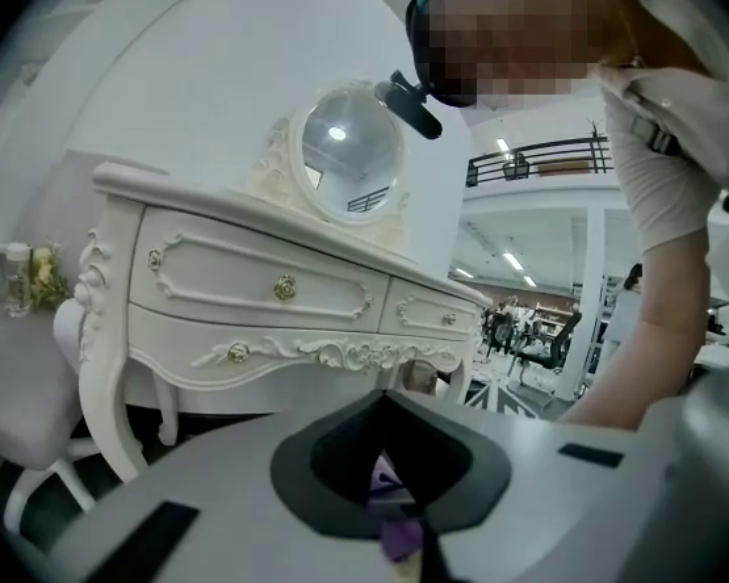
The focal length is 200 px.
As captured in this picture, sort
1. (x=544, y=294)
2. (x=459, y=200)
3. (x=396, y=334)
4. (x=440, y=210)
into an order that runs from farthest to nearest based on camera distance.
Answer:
1. (x=544, y=294)
2. (x=459, y=200)
3. (x=440, y=210)
4. (x=396, y=334)

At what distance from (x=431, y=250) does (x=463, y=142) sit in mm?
889

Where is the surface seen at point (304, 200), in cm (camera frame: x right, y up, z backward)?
(-20.3, 30.3, -61.6)

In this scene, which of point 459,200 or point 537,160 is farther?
point 537,160

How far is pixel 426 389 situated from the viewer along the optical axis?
79.7 centimetres

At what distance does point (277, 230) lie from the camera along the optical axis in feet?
0.762

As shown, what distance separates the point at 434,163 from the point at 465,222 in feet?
10.094

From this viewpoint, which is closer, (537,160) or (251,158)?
(251,158)

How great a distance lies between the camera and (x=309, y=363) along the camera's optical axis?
308mm

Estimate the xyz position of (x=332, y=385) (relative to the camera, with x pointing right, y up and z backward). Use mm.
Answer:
(-146, -424, -843)

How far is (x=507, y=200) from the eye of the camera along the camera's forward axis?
2308mm

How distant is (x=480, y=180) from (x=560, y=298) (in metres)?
4.233

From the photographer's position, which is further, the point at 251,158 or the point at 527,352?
the point at 527,352

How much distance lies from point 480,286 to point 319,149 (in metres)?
5.625

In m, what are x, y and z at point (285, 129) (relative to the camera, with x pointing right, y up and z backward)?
(-0.271, 0.542, -0.536)

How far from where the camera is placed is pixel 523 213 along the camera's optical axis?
88.67 inches

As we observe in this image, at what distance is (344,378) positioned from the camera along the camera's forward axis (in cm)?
87.4

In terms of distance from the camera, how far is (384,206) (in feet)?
2.585

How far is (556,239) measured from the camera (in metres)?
2.577

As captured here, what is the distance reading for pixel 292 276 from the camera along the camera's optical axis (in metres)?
0.265

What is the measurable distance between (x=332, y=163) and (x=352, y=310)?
632mm

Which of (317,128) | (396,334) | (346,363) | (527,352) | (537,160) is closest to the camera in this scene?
(346,363)

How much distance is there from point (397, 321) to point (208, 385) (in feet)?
1.135
